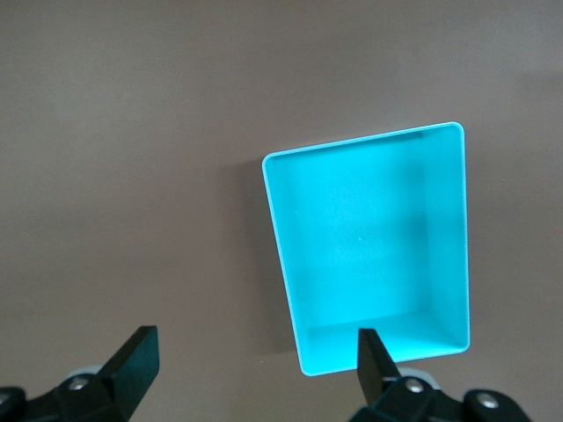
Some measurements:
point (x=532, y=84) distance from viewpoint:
48.2 cm
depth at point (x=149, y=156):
49.9 cm
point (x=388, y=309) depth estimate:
56.8 cm
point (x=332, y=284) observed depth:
55.5 cm
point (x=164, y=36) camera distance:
46.0 cm
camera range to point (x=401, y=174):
51.1 cm
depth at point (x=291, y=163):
50.3 cm
